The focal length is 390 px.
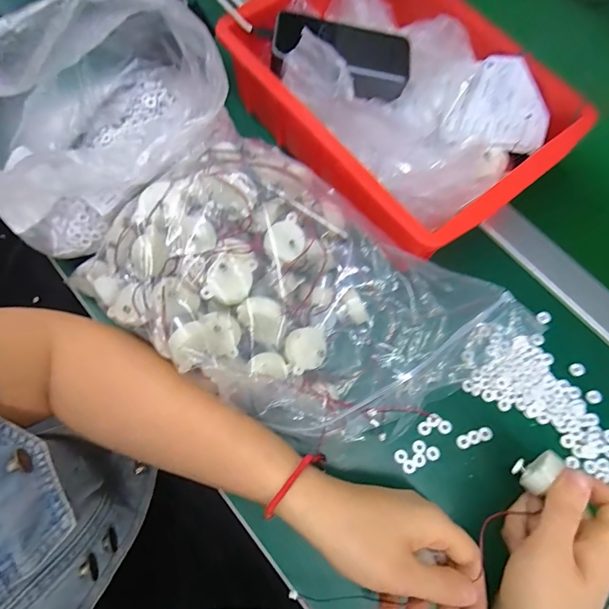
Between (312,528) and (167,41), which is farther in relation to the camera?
(167,41)

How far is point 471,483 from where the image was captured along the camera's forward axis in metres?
0.33

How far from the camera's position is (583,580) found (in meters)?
0.24

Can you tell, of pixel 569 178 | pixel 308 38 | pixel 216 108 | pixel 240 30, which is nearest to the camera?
pixel 216 108

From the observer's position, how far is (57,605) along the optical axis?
0.742ft

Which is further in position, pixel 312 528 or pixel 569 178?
pixel 569 178

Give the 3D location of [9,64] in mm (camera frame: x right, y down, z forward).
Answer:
(-178, -144, 230)

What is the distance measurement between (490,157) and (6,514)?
0.44 metres

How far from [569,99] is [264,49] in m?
0.28

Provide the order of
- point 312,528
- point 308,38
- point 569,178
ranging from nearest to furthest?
point 312,528
point 308,38
point 569,178

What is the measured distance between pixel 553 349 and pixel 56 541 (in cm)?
41.1

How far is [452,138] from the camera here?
376 millimetres

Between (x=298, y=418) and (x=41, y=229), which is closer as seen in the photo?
(x=298, y=418)

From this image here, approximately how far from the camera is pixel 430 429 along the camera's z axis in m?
0.34

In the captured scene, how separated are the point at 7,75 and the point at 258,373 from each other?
0.25 meters

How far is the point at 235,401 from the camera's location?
29.6 centimetres

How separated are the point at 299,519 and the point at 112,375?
16.2cm

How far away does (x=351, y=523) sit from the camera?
0.799ft

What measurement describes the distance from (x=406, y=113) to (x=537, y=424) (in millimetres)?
300

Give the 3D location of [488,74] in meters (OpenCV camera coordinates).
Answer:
(0.168, -0.210, 0.355)

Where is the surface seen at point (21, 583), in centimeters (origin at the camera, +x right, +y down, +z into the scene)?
(-15.7, 15.5, 21.6)

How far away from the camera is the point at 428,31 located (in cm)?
36.6

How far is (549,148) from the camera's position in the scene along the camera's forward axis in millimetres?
322
